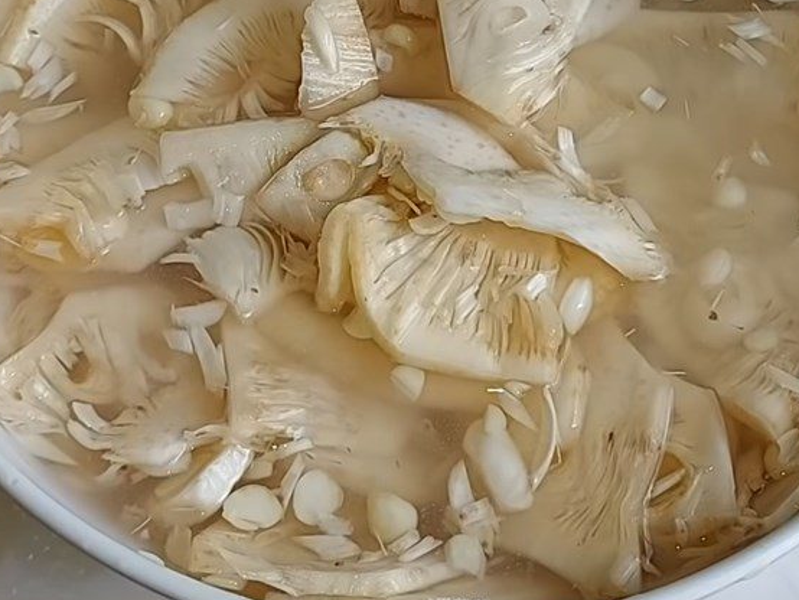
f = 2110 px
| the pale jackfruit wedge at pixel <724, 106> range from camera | 456 millimetres |
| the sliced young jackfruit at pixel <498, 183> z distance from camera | 424 millimetres |
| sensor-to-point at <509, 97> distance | 441 millimetres |
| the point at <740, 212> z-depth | 446 millimetres |
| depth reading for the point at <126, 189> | 437 millimetres |
